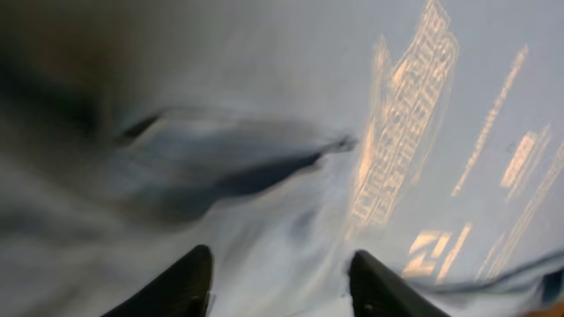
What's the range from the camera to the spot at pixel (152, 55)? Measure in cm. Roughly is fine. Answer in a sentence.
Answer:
The camera is separated from the spot at pixel (152, 55) by 9 cm.
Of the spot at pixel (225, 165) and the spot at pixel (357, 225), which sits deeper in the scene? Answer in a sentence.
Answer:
From the camera's viewpoint, the farther of the spot at pixel (225, 165) and the spot at pixel (357, 225) is the spot at pixel (357, 225).
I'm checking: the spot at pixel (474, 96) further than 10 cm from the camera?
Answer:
yes
